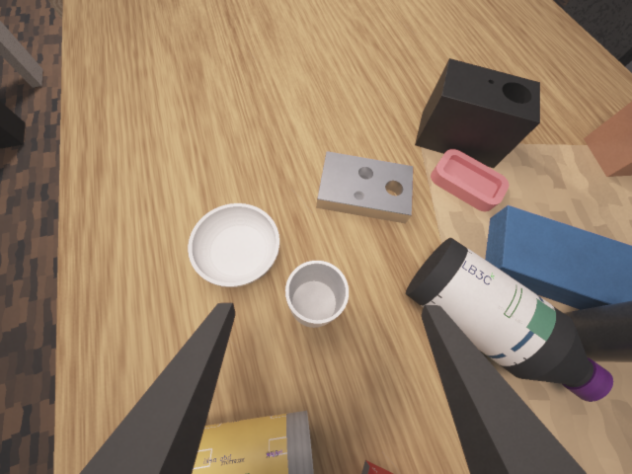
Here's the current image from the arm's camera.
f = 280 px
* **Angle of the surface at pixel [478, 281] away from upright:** 84°
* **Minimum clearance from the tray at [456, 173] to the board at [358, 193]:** 2.7 cm
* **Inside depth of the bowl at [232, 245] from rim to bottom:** 1.9 cm
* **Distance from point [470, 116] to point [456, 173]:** 6.2 cm
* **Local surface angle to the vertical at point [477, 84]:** 90°
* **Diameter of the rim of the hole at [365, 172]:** 1.7 cm
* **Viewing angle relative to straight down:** 24°
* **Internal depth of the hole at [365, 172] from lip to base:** 1.6 cm
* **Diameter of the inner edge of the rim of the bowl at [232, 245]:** 7.7 cm
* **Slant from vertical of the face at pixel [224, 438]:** 37°
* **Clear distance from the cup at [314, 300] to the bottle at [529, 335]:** 5.6 cm
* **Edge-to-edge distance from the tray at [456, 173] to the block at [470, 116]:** 0.5 cm
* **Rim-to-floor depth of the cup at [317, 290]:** 4.9 cm
